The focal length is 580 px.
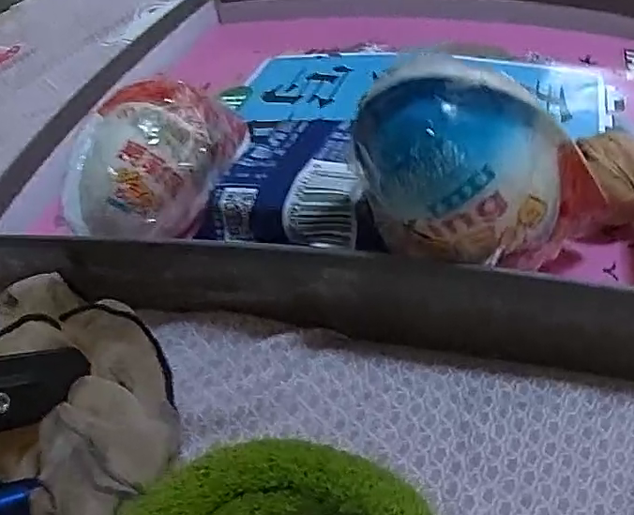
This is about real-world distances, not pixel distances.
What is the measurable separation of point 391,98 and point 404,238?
0.03 meters

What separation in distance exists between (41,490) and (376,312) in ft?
0.31

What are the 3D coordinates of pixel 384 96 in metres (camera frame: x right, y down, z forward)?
(0.013, -0.036, 0.124)

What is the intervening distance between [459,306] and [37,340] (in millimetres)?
115

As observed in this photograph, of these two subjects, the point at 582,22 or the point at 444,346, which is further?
the point at 582,22

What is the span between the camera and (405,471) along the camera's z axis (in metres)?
0.13

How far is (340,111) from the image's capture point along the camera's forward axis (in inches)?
9.56

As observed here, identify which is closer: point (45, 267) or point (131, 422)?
point (131, 422)

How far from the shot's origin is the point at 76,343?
15.2 centimetres

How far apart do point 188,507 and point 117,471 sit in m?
0.02

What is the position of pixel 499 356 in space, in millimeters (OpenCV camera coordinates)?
(48, 26, 145)

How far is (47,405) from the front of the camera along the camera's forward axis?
132mm

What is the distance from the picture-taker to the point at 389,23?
30.3 centimetres

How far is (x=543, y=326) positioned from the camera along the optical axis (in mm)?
133

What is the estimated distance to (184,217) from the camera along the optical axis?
0.18 metres

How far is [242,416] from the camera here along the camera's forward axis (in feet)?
0.48

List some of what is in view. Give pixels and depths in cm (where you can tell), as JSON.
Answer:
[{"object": "fuzzy green ring", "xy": [277, 492]}, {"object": "tray", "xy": [464, 313], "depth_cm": 14.0}, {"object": "blue-and-clear ball", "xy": [455, 163]}, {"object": "beige hair tie", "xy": [117, 426]}]

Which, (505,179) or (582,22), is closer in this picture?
(505,179)
